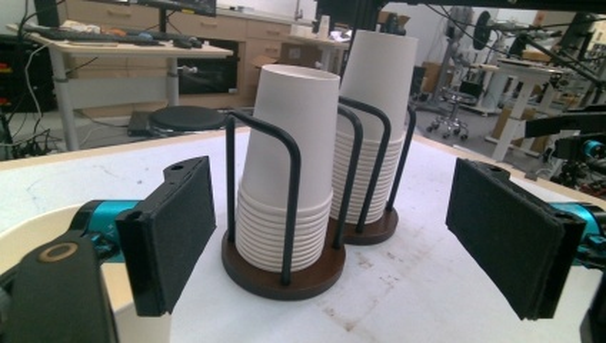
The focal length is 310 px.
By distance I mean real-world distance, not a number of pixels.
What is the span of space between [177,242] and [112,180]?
32.6 cm

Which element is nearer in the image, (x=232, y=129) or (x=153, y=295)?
(x=153, y=295)

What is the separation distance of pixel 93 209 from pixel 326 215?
0.183 m

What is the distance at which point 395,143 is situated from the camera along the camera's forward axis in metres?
0.284

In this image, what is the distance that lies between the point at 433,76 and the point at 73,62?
443.5 centimetres

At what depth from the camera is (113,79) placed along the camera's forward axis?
5.516 feet

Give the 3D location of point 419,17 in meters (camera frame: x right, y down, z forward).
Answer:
(1.592, -2.104, 4.224)

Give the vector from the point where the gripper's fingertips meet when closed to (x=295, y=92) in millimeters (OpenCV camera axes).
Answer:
(-15, -56, 77)

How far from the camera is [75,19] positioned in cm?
189.3

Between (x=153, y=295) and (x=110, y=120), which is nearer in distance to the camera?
(x=153, y=295)

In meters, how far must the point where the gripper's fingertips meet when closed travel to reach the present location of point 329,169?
0.116

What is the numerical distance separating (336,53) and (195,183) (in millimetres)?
2458

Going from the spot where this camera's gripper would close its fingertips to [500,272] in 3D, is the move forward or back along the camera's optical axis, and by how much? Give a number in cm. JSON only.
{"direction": "back", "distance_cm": 3.7}

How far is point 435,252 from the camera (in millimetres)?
310

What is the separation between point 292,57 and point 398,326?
2595 mm

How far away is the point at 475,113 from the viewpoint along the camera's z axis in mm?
4474

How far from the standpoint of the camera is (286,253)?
21.4 centimetres

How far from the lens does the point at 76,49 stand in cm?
113.3

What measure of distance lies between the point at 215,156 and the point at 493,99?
4958 mm

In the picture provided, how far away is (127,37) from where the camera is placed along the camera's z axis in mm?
1411

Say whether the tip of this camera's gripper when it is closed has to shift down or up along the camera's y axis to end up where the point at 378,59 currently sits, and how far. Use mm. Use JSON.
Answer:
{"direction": "up", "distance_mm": 99}

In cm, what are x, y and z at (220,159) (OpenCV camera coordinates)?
(-11.6, -1.7, 43.8)

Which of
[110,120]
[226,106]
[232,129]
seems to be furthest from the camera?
[226,106]

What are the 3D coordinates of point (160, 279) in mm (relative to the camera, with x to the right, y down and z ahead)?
(-32, 24, 70)

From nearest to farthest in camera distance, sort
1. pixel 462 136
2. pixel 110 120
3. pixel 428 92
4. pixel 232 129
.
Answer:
pixel 232 129 < pixel 110 120 < pixel 462 136 < pixel 428 92

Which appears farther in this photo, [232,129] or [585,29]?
[585,29]

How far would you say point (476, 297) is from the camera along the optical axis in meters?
0.259
